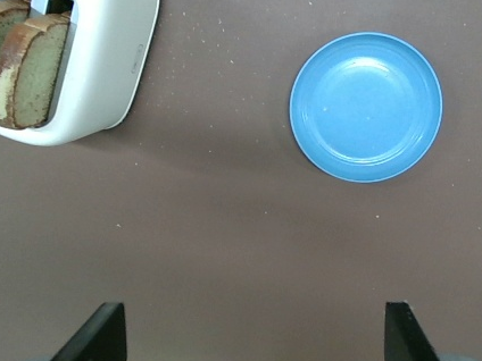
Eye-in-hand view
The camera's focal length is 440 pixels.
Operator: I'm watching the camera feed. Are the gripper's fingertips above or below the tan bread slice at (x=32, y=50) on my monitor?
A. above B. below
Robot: B
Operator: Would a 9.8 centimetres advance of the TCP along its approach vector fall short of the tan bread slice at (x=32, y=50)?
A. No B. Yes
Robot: B
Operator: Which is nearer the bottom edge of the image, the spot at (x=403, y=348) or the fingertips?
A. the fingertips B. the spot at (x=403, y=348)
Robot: B
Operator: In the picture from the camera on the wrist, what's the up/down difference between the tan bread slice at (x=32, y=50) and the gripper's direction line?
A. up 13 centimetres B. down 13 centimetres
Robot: A
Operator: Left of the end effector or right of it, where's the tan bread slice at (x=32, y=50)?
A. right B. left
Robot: B
